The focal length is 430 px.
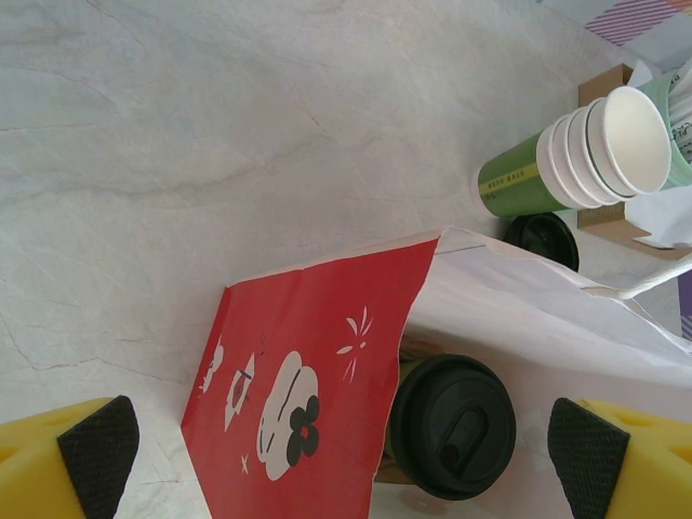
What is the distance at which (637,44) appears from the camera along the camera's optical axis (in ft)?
2.07

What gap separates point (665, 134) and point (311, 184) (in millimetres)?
299

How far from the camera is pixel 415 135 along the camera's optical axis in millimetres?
434

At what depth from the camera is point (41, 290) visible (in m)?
0.28

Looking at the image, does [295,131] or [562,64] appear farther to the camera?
[562,64]

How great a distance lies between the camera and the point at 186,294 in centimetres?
31.7

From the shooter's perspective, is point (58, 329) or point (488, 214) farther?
point (488, 214)

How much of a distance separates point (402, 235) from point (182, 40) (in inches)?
9.95

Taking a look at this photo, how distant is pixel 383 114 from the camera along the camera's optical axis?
420 millimetres

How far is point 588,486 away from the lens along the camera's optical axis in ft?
0.27

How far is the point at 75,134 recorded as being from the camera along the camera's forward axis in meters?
0.30

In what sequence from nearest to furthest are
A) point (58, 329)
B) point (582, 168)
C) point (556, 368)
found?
point (556, 368) → point (58, 329) → point (582, 168)

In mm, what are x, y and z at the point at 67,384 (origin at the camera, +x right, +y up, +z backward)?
(-179, -81, -276)

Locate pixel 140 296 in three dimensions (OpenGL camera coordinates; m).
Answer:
(-0.143, -0.026, -0.302)

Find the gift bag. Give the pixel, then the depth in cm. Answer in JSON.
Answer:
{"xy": [293, 373], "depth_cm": 14.6}

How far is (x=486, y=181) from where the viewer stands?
43.5 cm

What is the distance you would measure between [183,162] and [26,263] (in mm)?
126

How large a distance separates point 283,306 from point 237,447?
60mm
